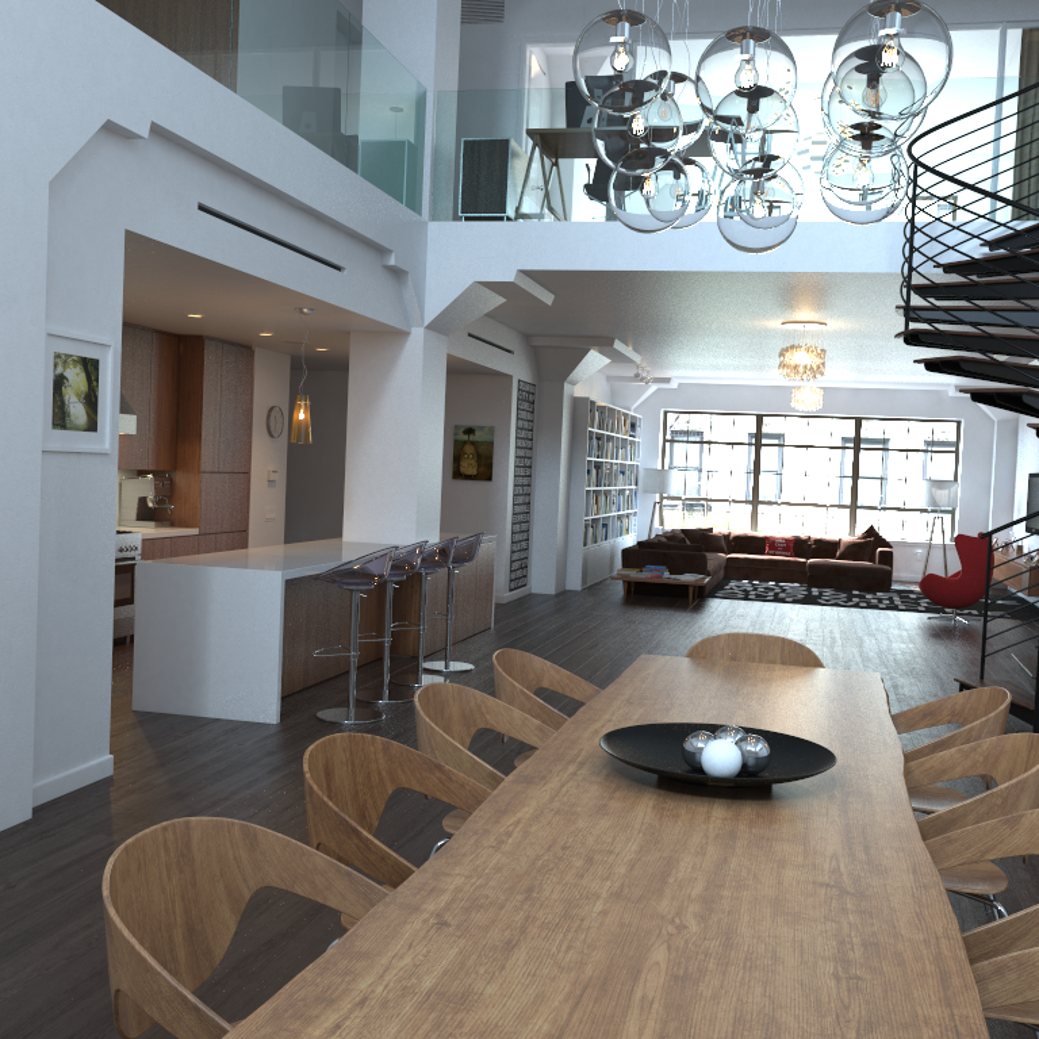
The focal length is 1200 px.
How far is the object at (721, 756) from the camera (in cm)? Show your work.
Endpoints: (700, 760), (743, 760)
Real size: about 10.3 cm
Size in the image = 743 - 700 = 43 px
Depth = focal length * real size / size in the image = 1200 * 10.3 / 43 = 287.4 cm
